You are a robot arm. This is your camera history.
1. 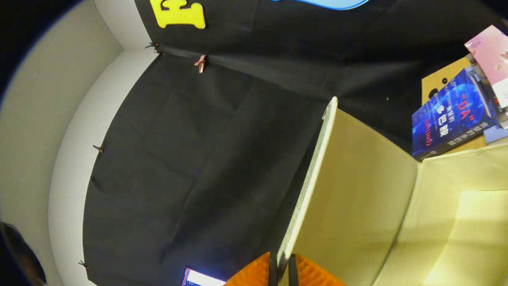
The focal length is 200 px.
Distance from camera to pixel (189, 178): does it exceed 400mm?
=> yes
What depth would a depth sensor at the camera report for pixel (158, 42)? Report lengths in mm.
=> 1146mm
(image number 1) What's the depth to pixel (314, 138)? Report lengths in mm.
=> 918mm
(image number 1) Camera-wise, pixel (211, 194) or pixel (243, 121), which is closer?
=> pixel (211, 194)
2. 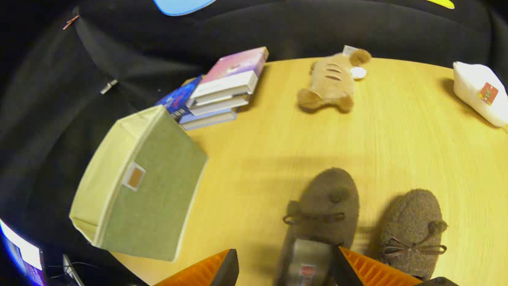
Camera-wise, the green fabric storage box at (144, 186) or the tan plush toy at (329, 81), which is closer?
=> the green fabric storage box
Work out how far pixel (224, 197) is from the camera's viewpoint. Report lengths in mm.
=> 363mm
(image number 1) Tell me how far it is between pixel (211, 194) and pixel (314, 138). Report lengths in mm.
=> 566mm
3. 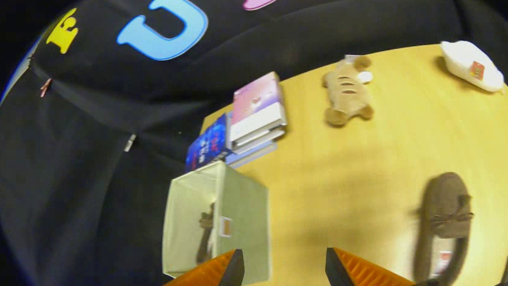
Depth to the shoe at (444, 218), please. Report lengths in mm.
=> 166mm
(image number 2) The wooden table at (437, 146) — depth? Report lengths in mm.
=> 247mm
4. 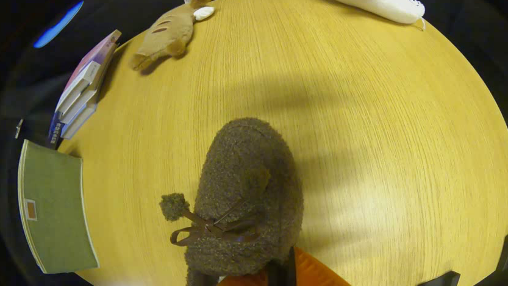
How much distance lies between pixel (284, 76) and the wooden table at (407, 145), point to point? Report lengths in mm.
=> 162mm
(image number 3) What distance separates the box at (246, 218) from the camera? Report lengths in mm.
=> 375mm
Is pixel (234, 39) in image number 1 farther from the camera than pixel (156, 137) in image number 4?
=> yes
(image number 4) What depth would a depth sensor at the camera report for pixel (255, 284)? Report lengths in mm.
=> 83mm
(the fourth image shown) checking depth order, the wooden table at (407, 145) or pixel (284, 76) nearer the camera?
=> the wooden table at (407, 145)
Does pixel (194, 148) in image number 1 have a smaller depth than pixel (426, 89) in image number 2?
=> no
